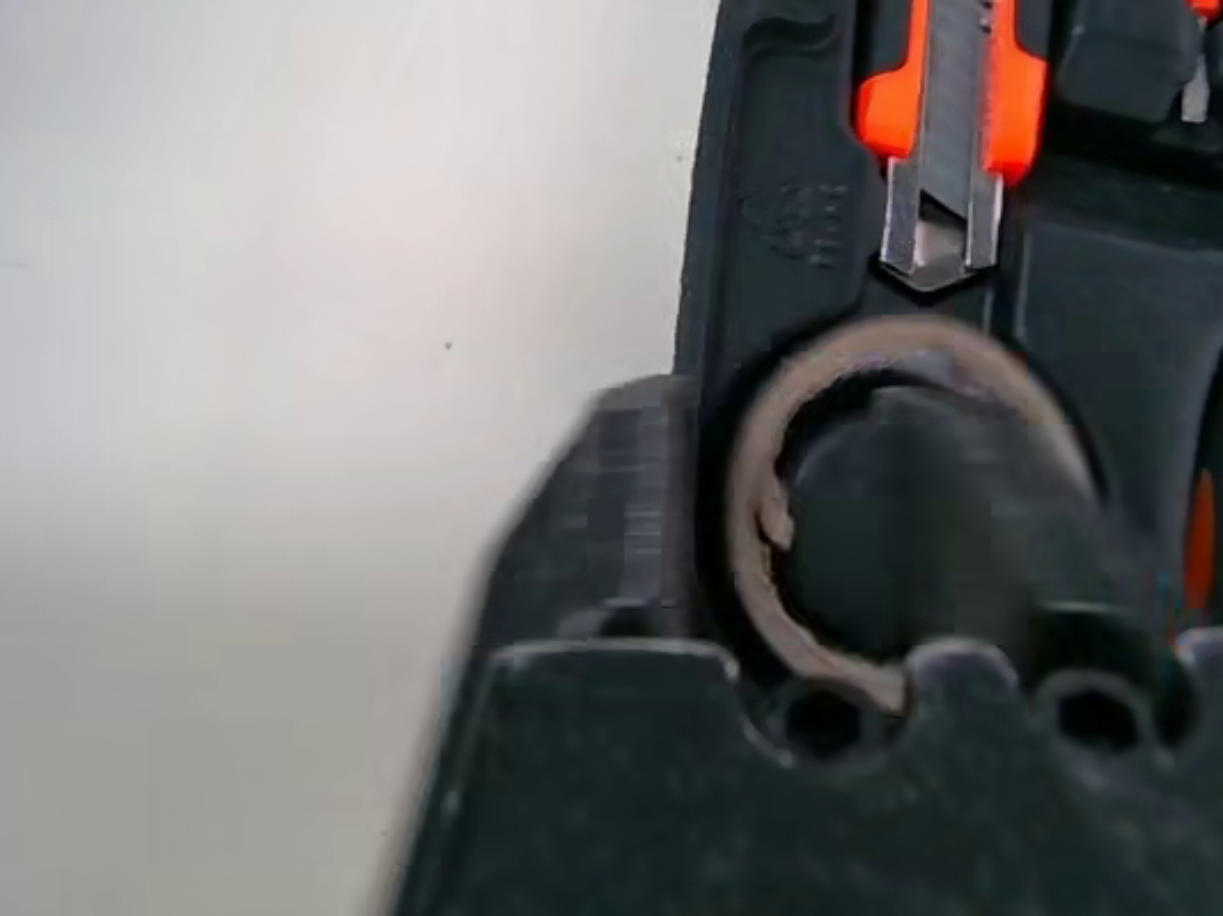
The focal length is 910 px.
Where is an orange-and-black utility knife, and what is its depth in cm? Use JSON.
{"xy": [946, 33], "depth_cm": 14.6}
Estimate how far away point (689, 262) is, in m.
0.13
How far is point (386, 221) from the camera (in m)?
0.15
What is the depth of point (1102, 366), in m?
0.14
